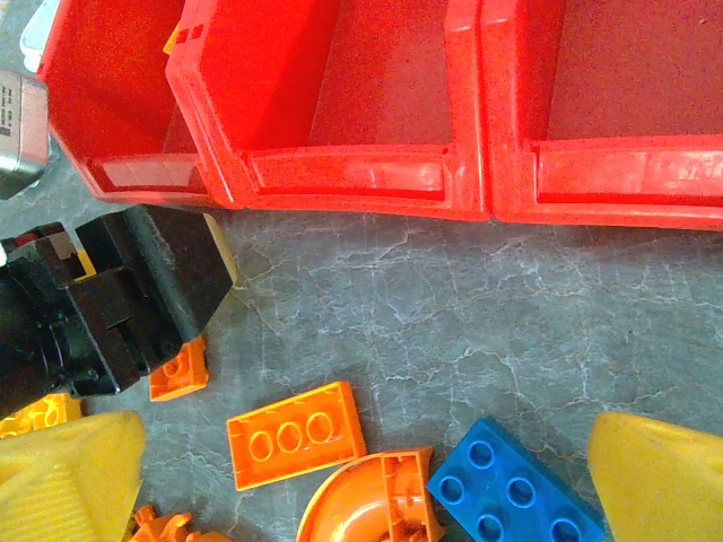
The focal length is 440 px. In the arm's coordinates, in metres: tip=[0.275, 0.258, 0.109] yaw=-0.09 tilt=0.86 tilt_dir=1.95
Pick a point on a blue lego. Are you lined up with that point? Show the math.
Blue lego: at (514, 497)
Going straight down, the gripper lands at: (477, 416)
Offset right in the picture: about 0.015 m
Offset up in the picture: about -0.025 m
Picture right, in the arm's axes = (cos(yaw), sin(yaw)) = (cos(-0.09), sin(-0.09)) = (0.996, -0.090)
Picture up, in the arm's axes = (-sin(yaw), cos(yaw)) = (0.090, 0.996)
Move = offset right * picture right + offset up * picture up = 0.015 * (0.996, -0.090) + (-0.025) * (0.090, 0.996) = (0.013, -0.026) m
New position = tip + move = (0.275, 0.258) + (0.013, -0.026) = (0.288, 0.232) m
Length of the move = sqrt(0.013^2 + (-0.026)^2) = 0.029 m
Lined up (within 0.02 m)? 0.029 >= 0.02, so no
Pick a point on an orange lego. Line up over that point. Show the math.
Orange lego: at (296, 433)
Going straight down, the gripper lands at: (477, 416)
Offset right in the picture: about -0.079 m
Offset up in the picture: about -0.008 m
Picture right, in the arm's axes = (cos(yaw), sin(yaw)) = (cos(-0.09), sin(-0.09)) = (0.996, -0.090)
Picture up, in the arm's axes = (-sin(yaw), cos(yaw)) = (0.090, 0.996)
Move = offset right * picture right + offset up * picture up = -0.079 * (0.996, -0.090) + (-0.008) * (0.090, 0.996) = (-0.079, -0.001) m
New position = tip + move = (0.275, 0.258) + (-0.079, -0.001) = (0.196, 0.257) m
Length of the move = sqrt((-0.079)^2 + (-0.001)^2) = 0.079 m
Lined up before the move (within 0.02 m)? 0.079 >= 0.02, so no
